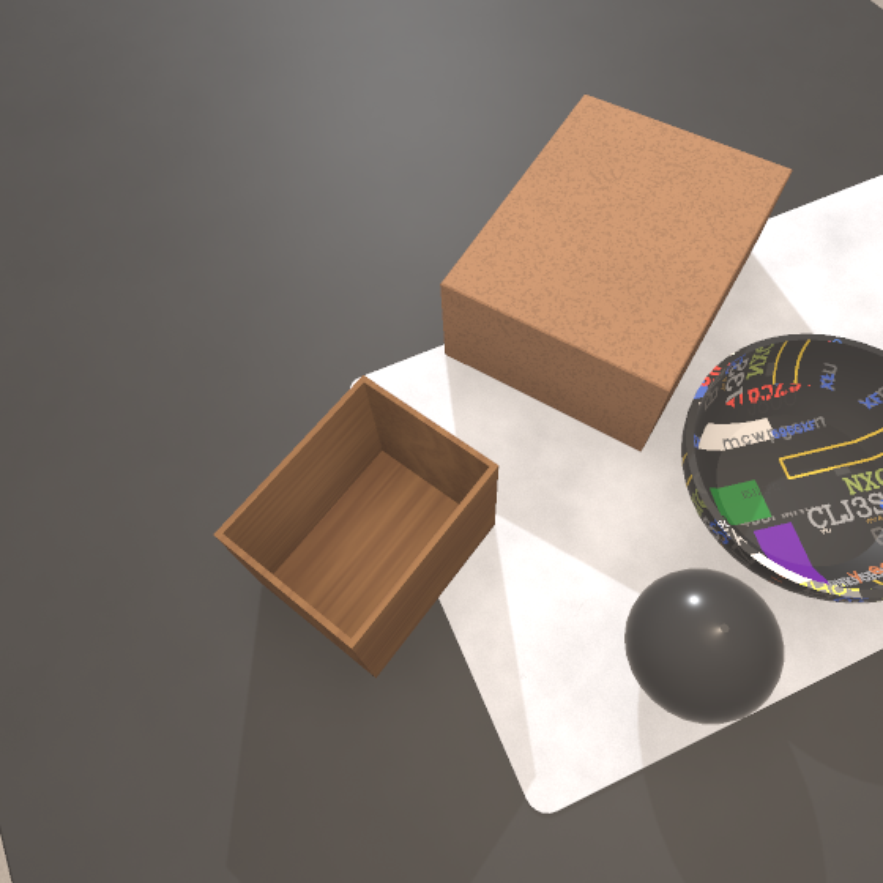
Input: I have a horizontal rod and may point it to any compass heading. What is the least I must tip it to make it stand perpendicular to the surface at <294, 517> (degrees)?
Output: 0
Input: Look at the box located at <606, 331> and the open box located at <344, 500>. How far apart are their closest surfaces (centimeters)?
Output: 7.0
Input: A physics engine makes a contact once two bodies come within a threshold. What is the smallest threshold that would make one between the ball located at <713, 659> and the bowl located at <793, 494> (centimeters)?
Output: 1.1
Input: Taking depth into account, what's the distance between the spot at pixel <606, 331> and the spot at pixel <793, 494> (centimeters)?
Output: 13.5
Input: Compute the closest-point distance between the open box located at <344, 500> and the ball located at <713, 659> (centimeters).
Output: 8.0
